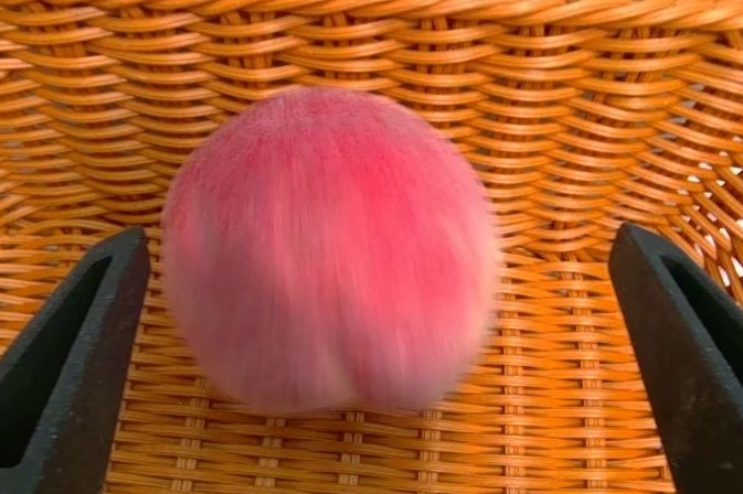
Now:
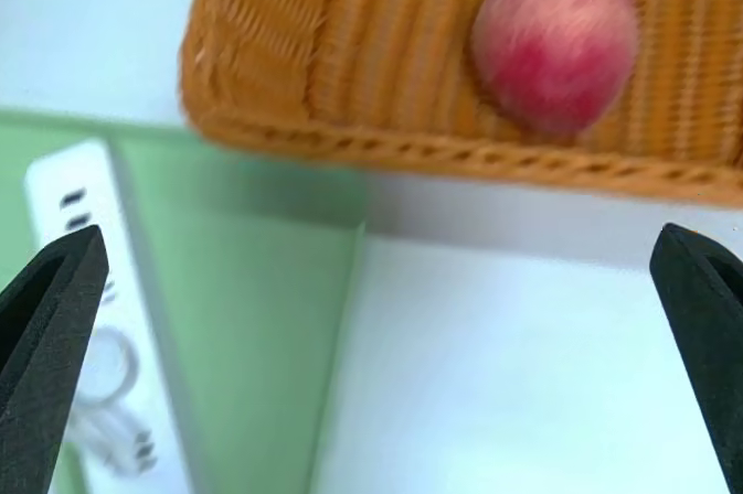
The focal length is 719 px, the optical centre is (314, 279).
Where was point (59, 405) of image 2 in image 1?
on the gripper
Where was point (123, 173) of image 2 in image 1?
out of view
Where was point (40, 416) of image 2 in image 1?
on the gripper
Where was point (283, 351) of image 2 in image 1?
out of view
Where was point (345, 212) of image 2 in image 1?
out of view
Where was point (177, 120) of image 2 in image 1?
out of view
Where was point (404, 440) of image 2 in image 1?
out of view
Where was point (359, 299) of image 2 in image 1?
out of view
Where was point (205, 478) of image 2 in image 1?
out of view
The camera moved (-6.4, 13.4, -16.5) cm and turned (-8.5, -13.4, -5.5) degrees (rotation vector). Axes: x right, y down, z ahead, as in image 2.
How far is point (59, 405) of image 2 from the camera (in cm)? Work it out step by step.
Match in image 1: it moves with the camera, so can't triangulate
Depth ≈ 9.7 cm
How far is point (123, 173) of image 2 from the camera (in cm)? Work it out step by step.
Match in image 1: out of view, so can't triangulate
Depth ≈ 40.9 cm
